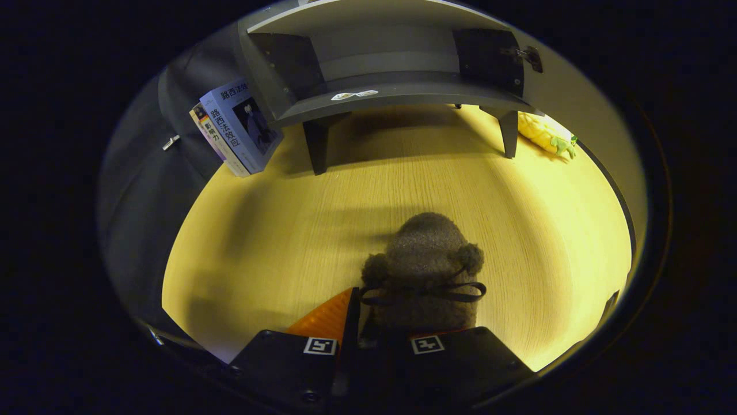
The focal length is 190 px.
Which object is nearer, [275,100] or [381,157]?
[275,100]

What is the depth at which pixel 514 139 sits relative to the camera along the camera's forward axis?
0.20 m

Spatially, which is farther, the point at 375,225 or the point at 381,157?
the point at 381,157

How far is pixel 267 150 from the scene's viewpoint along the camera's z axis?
1.115 feet

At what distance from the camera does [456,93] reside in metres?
0.14

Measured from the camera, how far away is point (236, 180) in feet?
1.06

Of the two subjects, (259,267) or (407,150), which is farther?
(407,150)

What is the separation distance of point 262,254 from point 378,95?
0.778 feet

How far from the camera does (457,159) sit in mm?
248

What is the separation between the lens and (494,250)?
158mm

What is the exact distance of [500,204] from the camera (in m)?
0.19

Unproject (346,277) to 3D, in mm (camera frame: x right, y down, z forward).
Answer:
(-25, 66, 165)

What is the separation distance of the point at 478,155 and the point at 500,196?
0.09 m

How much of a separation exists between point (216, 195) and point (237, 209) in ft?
0.43

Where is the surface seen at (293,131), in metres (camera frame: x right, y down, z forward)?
(-0.216, -0.261, 0.433)

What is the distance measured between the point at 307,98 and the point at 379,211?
20.9cm

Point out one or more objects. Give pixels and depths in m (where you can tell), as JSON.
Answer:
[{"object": "dark lace bow", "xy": [426, 291]}, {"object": "shoe", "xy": [423, 265]}, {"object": "grey door panel", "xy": [262, 75]}, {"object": "wood table", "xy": [259, 242], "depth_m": 0.205}, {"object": "cabinet", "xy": [391, 86], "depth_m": 0.177}, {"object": "yellow plush toy", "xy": [547, 135]}]

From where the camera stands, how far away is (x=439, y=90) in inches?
6.05
